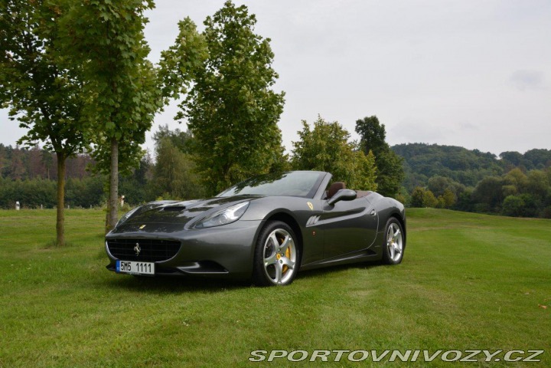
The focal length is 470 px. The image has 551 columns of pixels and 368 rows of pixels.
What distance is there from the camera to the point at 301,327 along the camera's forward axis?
129 inches

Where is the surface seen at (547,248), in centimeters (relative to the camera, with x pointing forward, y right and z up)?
(1352, 785, -187)

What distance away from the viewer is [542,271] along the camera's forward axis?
7.18 meters

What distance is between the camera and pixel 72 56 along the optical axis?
325 inches

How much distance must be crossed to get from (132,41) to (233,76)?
448 cm

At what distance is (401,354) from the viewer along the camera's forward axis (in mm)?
2752

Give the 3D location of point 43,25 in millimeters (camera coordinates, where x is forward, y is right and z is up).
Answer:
(11016, -5462, 3716)

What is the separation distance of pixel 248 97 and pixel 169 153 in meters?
61.8

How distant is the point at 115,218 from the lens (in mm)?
8766

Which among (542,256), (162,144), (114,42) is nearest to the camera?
(114,42)

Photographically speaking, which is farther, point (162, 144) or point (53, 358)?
point (162, 144)

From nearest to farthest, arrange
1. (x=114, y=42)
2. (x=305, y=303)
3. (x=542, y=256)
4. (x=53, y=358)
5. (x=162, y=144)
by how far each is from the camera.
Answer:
(x=53, y=358) < (x=305, y=303) < (x=114, y=42) < (x=542, y=256) < (x=162, y=144)

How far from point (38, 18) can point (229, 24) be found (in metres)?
4.68

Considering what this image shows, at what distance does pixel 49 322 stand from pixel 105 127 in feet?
17.3

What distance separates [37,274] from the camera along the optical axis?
21.2 ft

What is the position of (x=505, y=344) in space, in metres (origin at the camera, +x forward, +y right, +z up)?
(2.99, 1.47, -1.02)

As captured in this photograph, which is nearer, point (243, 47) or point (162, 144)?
point (243, 47)

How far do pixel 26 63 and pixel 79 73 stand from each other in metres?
1.51

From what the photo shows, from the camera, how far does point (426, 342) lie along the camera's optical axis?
2979 millimetres

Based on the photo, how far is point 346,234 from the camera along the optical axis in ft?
20.8

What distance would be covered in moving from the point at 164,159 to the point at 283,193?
67818 millimetres

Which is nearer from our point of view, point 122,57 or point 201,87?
point 122,57

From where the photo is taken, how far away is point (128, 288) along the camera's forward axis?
16.4ft
